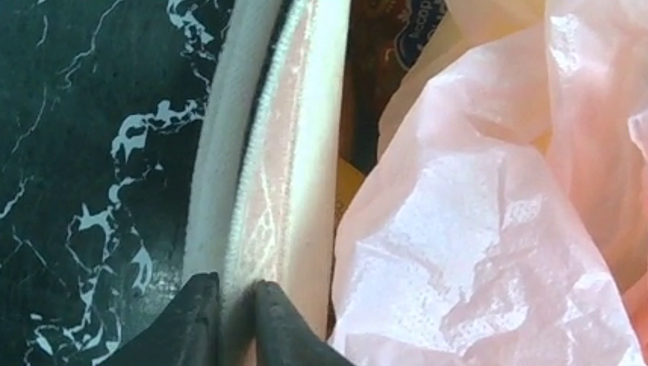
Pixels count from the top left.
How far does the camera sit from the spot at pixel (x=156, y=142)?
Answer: 353 millimetres
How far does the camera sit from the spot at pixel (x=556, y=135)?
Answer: 191 millimetres
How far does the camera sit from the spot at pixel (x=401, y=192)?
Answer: 173 millimetres
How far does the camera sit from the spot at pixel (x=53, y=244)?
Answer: 344 millimetres
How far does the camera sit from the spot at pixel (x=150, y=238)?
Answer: 357 millimetres
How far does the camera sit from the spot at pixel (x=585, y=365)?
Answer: 172 millimetres
